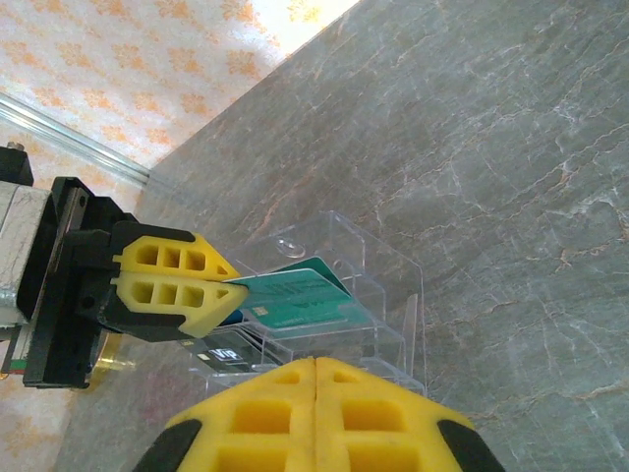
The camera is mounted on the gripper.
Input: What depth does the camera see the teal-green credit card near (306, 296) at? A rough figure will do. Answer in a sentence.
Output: From where the picture was taken, the teal-green credit card near (306, 296) is about 23 centimetres away.
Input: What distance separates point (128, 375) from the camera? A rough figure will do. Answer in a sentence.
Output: Judging by eye, point (128, 375) is 53 centimetres from the camera.
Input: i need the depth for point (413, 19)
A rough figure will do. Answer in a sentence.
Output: In this image, the depth of point (413, 19) is roughly 40 centimetres.
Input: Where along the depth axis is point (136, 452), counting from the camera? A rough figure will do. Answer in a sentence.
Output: In this image, the depth of point (136, 452) is roughly 44 centimetres.
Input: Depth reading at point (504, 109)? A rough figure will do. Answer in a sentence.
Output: Looking through the camera, point (504, 109) is about 28 centimetres away.
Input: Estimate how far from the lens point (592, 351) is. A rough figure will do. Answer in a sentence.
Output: The distance from the camera to point (592, 351) is 19 centimetres.
